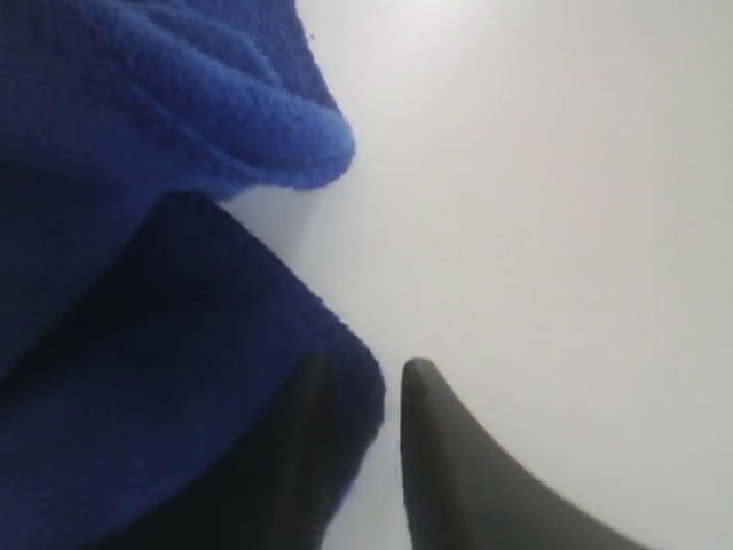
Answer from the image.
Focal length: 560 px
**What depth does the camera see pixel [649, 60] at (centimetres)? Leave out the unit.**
18.0

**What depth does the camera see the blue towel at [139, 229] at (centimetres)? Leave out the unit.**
12.1

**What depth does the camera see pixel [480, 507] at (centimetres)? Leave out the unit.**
6.7

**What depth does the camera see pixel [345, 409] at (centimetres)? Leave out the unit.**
12.2

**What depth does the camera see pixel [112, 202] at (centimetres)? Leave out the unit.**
11.3

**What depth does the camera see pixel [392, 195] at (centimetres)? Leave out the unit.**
14.7

